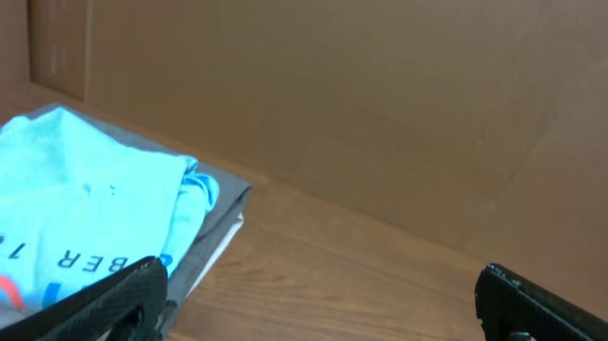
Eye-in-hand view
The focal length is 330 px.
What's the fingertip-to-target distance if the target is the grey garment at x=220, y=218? 12.3 inches
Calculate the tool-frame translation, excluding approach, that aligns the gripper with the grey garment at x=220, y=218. left: 4.8 inches, then down: 6.2 inches
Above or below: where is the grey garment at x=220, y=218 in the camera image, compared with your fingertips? above
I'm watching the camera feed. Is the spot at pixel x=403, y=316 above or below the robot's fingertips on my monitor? below
